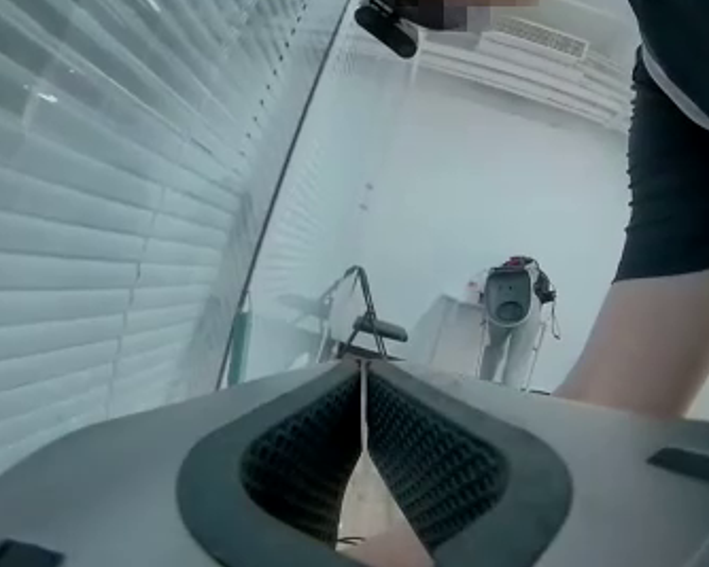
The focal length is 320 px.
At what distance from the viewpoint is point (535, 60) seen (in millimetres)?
1987

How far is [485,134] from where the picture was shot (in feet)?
8.476

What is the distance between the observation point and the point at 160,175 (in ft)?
0.714

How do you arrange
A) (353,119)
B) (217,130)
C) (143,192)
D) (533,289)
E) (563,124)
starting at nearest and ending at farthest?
(143,192) → (217,130) → (353,119) → (533,289) → (563,124)

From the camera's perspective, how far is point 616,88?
6.595 feet

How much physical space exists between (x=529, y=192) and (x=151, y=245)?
3056mm

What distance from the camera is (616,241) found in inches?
101.91

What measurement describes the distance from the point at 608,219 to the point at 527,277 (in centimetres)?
159.2

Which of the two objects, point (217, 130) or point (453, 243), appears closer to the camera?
point (217, 130)

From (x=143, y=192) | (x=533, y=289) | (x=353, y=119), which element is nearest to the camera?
(x=143, y=192)

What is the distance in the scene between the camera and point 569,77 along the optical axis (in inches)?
79.02

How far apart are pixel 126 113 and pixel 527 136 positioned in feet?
10.617

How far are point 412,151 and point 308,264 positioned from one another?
2189mm

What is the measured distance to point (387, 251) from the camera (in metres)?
2.675

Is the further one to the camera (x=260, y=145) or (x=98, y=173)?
(x=260, y=145)

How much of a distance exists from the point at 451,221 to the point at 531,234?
77.2 centimetres

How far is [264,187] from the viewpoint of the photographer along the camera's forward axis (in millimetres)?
407

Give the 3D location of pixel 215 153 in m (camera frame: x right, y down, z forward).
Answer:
(-0.135, -0.120, 0.276)

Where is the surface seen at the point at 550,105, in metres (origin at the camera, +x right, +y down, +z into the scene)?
(1.800, -1.532, 2.308)

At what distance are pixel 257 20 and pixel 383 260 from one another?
2467 millimetres

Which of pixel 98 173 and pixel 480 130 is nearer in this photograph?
pixel 98 173

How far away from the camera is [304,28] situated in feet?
1.079

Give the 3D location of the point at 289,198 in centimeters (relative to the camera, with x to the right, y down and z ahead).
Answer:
(-11.0, -14.0, 51.8)
